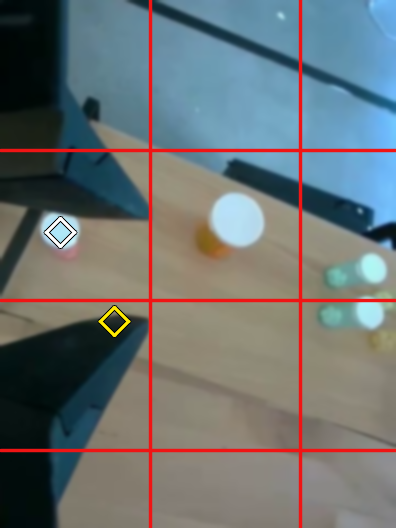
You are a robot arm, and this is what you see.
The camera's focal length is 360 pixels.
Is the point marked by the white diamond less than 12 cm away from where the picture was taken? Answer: no
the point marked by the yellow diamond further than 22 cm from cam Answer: no
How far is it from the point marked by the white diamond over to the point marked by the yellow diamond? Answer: about 18.2 cm
